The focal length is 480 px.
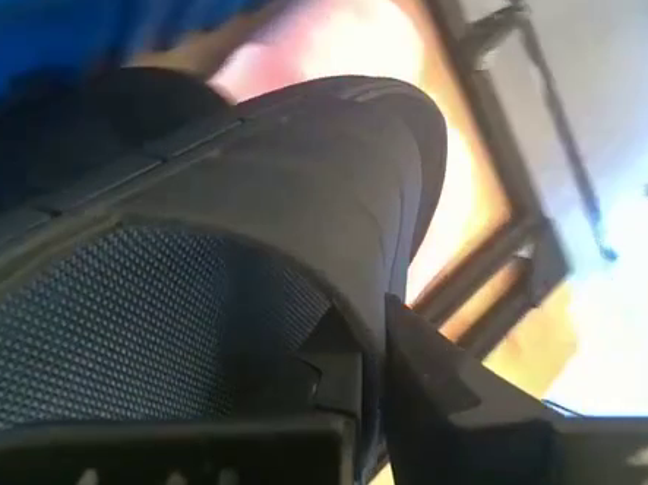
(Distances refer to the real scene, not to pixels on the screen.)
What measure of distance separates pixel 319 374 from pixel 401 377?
0.052ft

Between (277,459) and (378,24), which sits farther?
(378,24)

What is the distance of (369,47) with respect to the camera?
313 millimetres

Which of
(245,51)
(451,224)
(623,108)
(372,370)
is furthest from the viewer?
(623,108)

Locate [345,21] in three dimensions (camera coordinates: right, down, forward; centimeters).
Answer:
(1.4, -14.4, 30.4)

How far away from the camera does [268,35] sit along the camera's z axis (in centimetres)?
28.5

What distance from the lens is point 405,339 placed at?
7.8 centimetres

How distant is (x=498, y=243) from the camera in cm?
41.3

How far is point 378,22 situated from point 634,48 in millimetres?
2126

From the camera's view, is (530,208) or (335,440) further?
(530,208)

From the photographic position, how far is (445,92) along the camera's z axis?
389mm

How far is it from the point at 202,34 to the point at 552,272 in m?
0.364

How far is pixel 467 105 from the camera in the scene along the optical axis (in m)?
0.398

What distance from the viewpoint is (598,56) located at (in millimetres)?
1807

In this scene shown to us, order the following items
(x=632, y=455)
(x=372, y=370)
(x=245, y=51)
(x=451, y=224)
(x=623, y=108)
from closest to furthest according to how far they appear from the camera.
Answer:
(x=632, y=455) → (x=372, y=370) → (x=245, y=51) → (x=451, y=224) → (x=623, y=108)

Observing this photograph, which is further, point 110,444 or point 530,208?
point 530,208

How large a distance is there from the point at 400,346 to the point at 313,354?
0.015 meters

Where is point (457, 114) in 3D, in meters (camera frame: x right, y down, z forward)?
(0.112, -0.108, 0.395)

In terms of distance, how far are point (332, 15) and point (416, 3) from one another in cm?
10.8

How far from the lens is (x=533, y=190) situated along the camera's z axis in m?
0.421

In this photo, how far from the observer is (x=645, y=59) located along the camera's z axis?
195.3 centimetres

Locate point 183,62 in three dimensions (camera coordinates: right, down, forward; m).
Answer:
(-0.083, -0.107, 0.277)

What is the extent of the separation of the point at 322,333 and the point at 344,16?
0.277m
